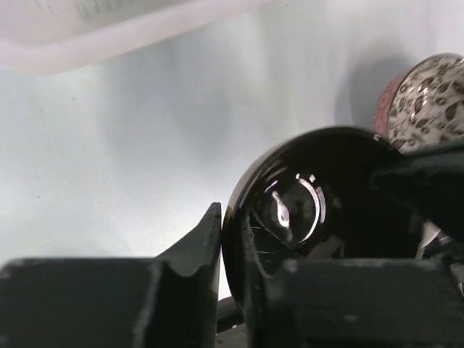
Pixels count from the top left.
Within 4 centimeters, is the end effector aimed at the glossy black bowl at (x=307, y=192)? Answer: No
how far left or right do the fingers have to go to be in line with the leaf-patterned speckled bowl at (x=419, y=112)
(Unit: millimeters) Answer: Right by 213 millimeters
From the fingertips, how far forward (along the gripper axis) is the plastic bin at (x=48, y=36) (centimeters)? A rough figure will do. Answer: 14 centimeters
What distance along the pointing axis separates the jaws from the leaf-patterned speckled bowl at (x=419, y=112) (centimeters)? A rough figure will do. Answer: 18 centimeters
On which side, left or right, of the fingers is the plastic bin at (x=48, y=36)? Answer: Left
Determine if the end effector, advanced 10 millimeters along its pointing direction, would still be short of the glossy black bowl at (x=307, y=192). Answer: Yes
